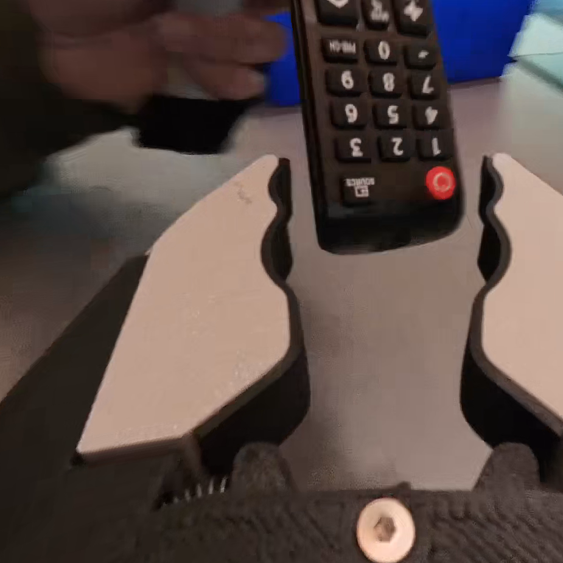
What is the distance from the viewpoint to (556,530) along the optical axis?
5.1cm

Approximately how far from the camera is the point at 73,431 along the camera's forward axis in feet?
0.244

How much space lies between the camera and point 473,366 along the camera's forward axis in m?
0.072

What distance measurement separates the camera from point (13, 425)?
0.252 feet

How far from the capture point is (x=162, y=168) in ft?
1.125

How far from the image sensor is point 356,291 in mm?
253

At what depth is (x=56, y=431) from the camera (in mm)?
75

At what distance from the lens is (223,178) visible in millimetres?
334

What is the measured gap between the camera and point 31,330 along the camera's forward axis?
24.8 cm
